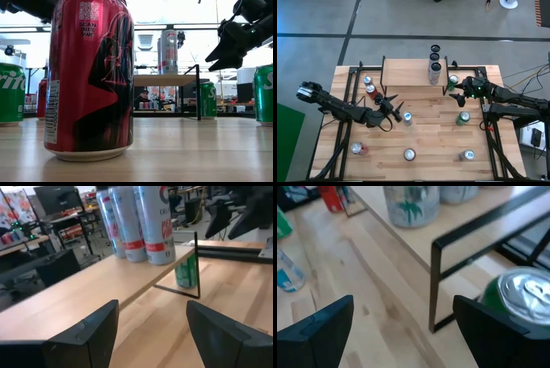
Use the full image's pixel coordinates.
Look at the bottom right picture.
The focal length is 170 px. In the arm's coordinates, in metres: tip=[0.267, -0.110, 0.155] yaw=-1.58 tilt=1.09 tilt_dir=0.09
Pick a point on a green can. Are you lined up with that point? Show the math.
Green can: pixel (522, 300)
Where the gripper would land if lowered straight down: (420, 364)
Offset right in the image ~ 0.089 m
Offset up in the image ~ 0.014 m
Image right, in the arm's axes = (cos(yaw), sin(yaw)) = (cos(-1.58), sin(-1.58)) = (-0.009, -1.000)
Image up, in the arm's axes = (-sin(yaw), cos(yaw)) = (1.000, -0.009)
Move = offset right * image right + offset up * image up = 0.089 * (-0.009, -1.000) + 0.014 * (1.000, -0.009) = (0.013, -0.089) m
New position = tip + move = (0.267, -0.110) + (0.013, -0.089) = (0.280, -0.199) m
Length of the move = sqrt(0.013**2 + (-0.089)**2) = 0.090 m
Lined up (within 0.02 m)? 0.090 >= 0.02, so no
